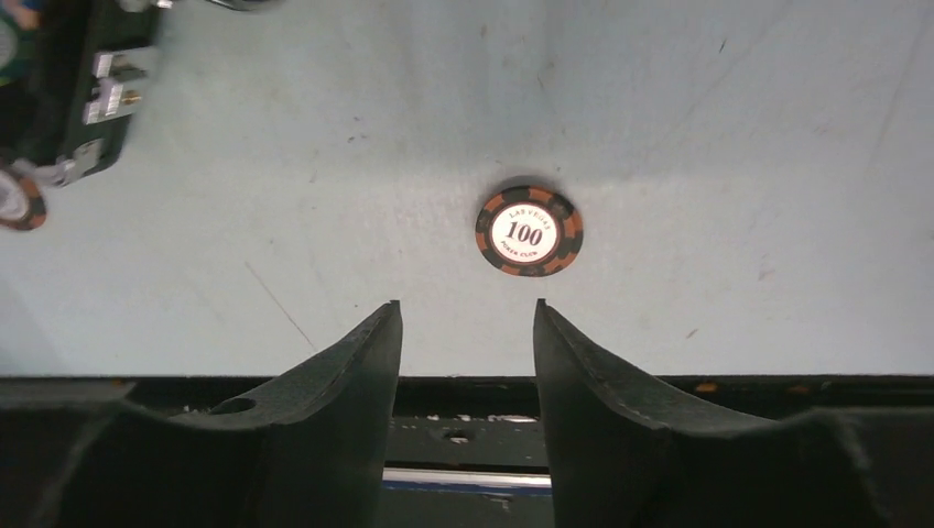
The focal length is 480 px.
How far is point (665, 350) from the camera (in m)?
0.220
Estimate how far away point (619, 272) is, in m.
0.202
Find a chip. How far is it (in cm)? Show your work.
Location: (530, 226)
Edges: (476, 231), (583, 231)
Apparent size = 583 - 476 = 107 px
Actual size ≈ 4.3 cm
Depth = focal length * actual size / apparent size = 480 * 4.3 / 107 = 19.3 cm
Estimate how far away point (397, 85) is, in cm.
17.5
